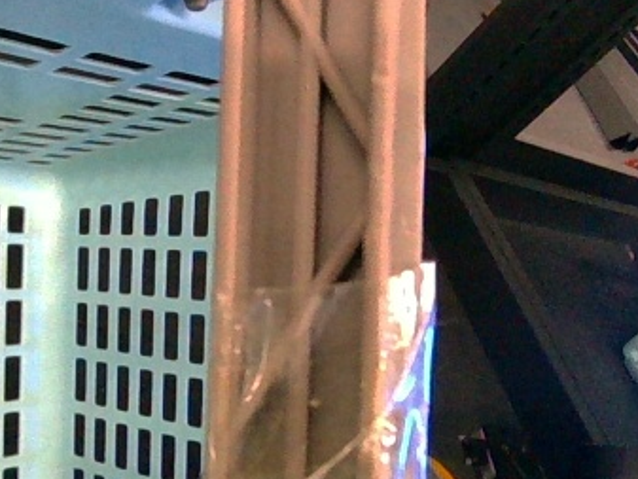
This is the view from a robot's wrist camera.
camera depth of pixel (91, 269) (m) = 0.326
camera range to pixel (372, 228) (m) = 0.065
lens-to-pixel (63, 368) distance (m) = 0.342
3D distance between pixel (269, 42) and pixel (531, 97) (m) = 1.012
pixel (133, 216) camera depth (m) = 0.306
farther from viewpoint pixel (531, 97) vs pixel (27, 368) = pixel (531, 97)
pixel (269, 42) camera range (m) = 0.071
